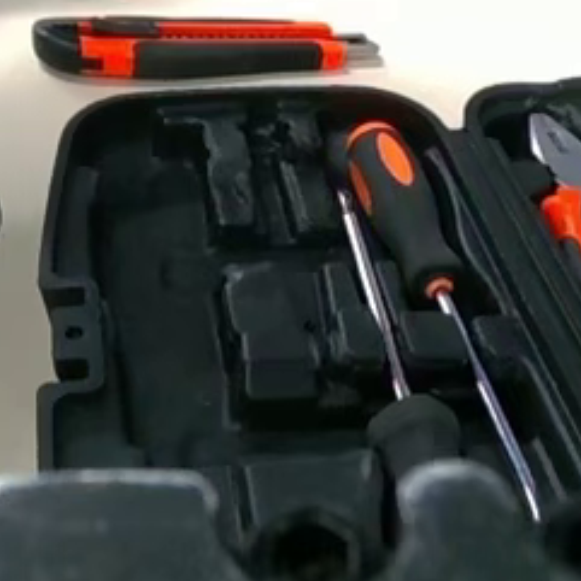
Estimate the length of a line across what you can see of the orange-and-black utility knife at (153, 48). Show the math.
Actual size ~ 15.2 cm
Edge pixels: (34, 48), (374, 48)
Size in pixels = 374 - 34 = 340 px
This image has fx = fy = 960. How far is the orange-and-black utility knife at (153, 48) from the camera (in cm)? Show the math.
Distance from the camera = focal length * actual size / size in pixels = 960 * 15.2 / 340 = 42.9 cm
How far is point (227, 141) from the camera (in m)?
0.339
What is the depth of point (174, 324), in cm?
27.7
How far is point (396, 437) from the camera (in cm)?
23.4
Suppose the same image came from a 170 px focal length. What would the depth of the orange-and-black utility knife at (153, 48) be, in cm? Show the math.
Distance from the camera = focal length * actual size / size in pixels = 170 * 15.2 / 340 = 7.6 cm
